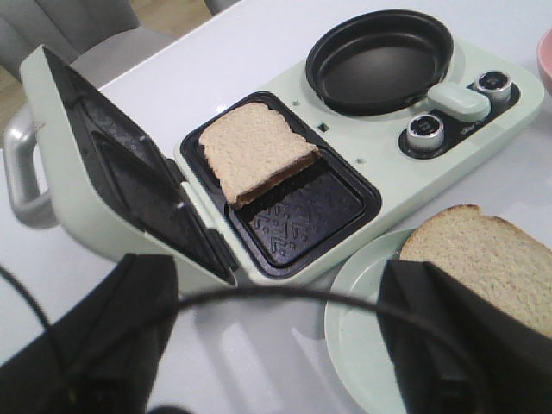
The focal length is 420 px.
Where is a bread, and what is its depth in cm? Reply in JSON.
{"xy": [254, 151], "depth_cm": 45.5}
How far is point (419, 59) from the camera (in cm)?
48.7
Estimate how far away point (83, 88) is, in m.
0.38
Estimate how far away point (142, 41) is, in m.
1.47
